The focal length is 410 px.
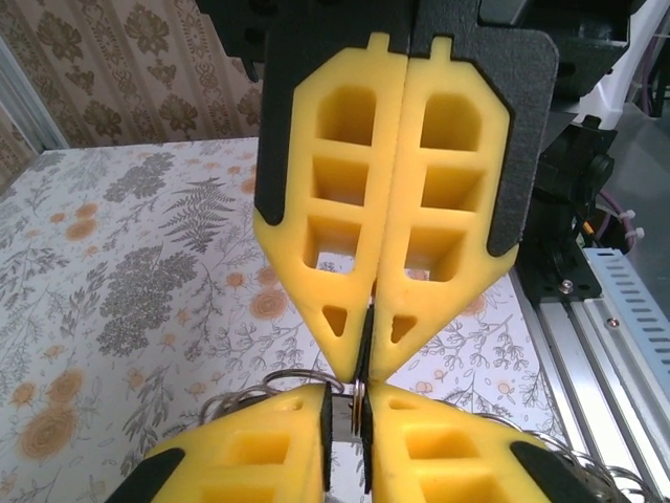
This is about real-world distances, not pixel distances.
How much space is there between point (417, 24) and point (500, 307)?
0.376m

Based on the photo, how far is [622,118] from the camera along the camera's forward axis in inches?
24.58

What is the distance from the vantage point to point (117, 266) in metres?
0.488

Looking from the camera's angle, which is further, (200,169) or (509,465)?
(200,169)

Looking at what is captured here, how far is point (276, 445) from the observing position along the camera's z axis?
2.77 inches

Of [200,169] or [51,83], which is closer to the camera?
[200,169]

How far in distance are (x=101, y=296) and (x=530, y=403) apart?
0.450 metres

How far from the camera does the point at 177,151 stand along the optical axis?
0.663 meters

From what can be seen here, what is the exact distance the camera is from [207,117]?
716 millimetres

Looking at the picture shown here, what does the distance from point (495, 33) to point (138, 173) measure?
0.655 metres

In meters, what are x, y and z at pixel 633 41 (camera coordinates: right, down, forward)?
(0.231, -0.165, 0.316)

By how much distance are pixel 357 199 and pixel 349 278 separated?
19 mm

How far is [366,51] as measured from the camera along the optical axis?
7.3cm

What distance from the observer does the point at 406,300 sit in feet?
0.254

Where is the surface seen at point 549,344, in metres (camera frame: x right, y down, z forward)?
(0.197, 0.086, 0.379)

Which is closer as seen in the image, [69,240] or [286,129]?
[286,129]

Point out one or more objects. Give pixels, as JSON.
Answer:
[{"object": "keyring", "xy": [358, 402]}]

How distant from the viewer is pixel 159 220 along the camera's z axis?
541mm
